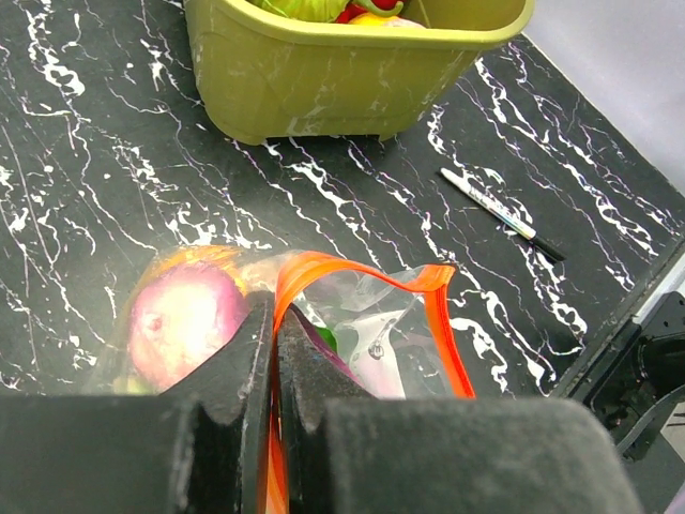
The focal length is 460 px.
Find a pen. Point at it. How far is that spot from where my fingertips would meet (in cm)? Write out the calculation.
Where the fingertips would meet: at (274, 320), depth ≈ 14.9 cm
Pen: at (495, 208), depth ≈ 49.4 cm
Forward = object depth - fingertip depth = 49.4 - 14.9 = 34.5 cm
Right of the fingertips ≈ 23.1 cm
Down from the fingertips ≈ -7.6 cm
Distance = √(forward² + right² + down²) = √(34.5² + 23.1² + (-7.6)²) = 42.2 cm
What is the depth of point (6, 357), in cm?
34.4
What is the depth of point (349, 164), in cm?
47.6
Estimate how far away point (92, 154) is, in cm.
41.4
